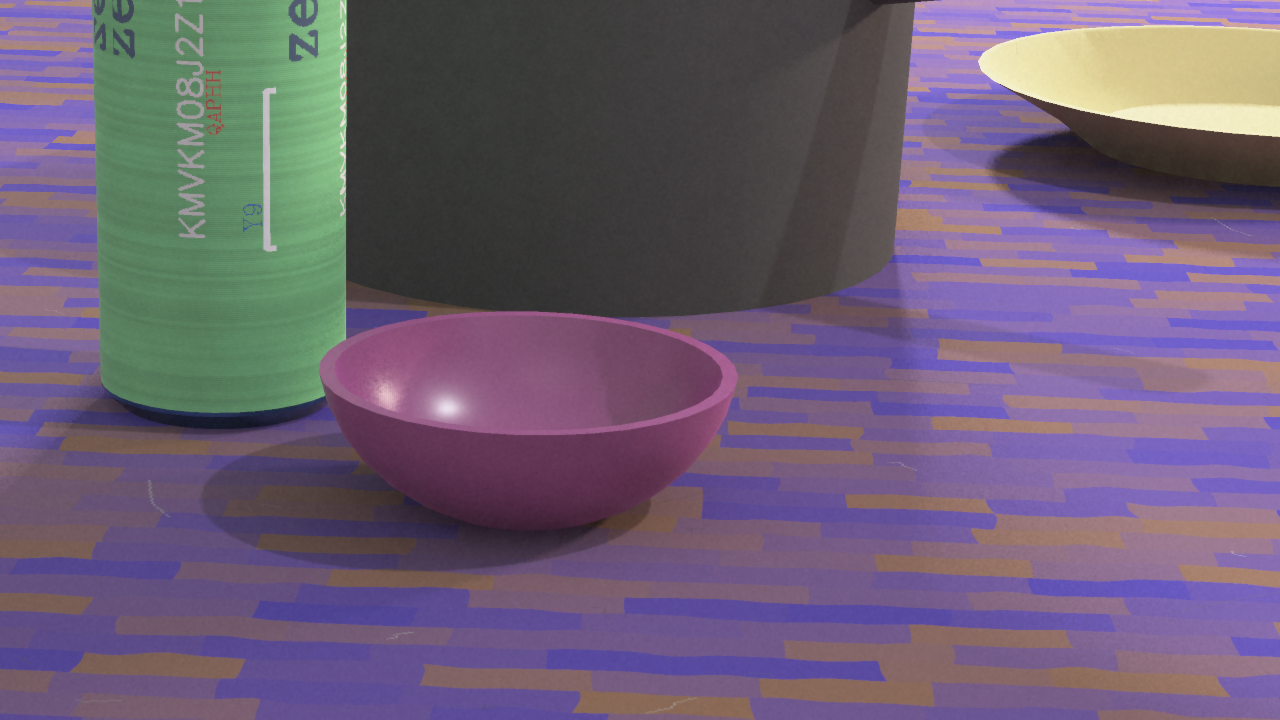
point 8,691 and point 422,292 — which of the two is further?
point 422,292

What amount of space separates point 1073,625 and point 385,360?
155 mm

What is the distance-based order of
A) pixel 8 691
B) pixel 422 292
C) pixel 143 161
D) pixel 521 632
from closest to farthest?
1. pixel 8 691
2. pixel 521 632
3. pixel 143 161
4. pixel 422 292

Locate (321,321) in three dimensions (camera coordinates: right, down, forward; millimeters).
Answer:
(-68, -8, 617)

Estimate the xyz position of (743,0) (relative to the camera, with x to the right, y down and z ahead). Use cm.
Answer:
(2.5, -8.6, 69.0)

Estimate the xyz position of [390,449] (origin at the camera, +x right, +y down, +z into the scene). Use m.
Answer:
(-0.047, 0.017, 0.544)

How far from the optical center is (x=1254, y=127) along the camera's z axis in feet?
3.036

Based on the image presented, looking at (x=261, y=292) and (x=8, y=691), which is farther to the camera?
(x=261, y=292)

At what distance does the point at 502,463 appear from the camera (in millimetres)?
535

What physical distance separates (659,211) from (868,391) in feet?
0.255

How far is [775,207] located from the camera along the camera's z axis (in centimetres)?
71.2

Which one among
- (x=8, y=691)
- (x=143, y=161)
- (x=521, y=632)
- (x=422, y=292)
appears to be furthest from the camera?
(x=422, y=292)

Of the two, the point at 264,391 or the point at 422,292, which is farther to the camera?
the point at 422,292

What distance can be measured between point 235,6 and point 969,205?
11.90 inches

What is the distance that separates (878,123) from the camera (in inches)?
28.94

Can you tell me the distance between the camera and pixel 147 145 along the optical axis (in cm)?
59.5

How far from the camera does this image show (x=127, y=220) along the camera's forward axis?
1.979 ft

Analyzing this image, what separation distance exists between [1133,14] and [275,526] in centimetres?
66.5

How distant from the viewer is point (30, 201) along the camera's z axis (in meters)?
0.799

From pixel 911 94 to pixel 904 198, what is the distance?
151 mm

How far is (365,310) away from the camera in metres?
0.705

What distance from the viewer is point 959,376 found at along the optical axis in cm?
66.8
